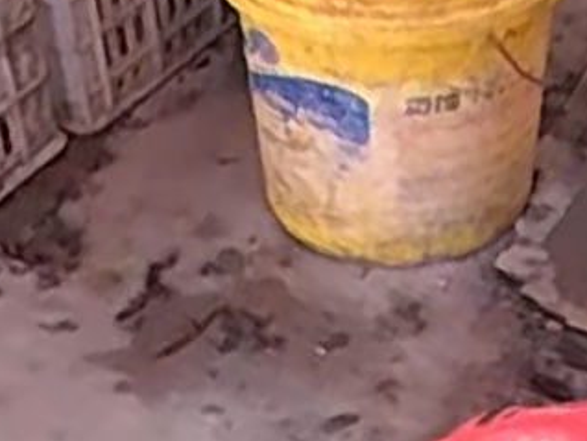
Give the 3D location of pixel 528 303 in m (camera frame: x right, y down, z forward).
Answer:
(0.186, 0.066, 1.041)

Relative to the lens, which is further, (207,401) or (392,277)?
(392,277)

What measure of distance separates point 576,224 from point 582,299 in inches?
5.10

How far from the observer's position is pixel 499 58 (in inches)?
38.22

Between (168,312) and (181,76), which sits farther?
(181,76)

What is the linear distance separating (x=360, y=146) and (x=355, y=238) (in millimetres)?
95

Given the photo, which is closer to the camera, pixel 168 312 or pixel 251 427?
pixel 251 427

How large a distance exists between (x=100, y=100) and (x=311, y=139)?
333 millimetres

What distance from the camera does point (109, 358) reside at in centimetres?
103.4

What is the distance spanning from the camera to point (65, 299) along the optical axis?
1.102 meters

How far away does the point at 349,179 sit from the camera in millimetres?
1057

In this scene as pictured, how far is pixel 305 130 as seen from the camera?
105.4 centimetres

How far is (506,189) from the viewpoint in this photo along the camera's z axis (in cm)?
107.4

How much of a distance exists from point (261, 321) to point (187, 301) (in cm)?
6.6

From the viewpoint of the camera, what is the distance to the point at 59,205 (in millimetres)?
1215

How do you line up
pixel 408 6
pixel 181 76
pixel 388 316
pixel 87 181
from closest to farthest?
pixel 408 6 → pixel 388 316 → pixel 87 181 → pixel 181 76

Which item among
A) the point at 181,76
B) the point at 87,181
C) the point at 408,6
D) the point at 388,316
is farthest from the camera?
the point at 181,76

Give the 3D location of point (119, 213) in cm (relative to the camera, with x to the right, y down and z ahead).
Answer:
(-15.7, -0.7, 119.5)

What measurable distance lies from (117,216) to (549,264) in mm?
388

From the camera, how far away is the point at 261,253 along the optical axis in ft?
3.721

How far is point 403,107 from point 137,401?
29.9 cm

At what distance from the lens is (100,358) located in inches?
40.65

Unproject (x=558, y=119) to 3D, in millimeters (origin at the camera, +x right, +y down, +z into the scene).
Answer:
(259, -99, 1282)
